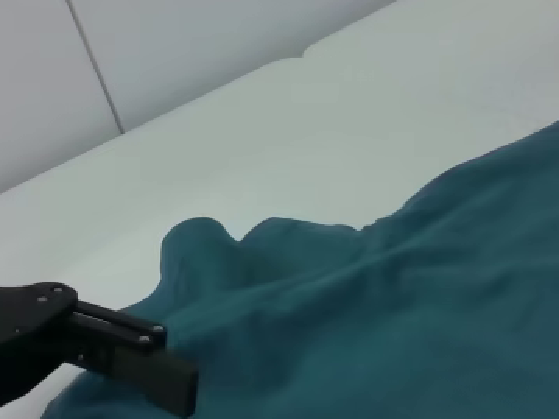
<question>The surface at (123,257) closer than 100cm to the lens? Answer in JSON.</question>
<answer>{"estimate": true}</answer>
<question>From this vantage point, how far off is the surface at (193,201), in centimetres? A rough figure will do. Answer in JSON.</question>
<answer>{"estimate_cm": 67}</answer>
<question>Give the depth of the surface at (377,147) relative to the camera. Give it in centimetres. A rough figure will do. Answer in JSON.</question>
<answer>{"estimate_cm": 66}</answer>
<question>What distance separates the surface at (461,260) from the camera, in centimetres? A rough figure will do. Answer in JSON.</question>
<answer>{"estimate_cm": 48}</answer>
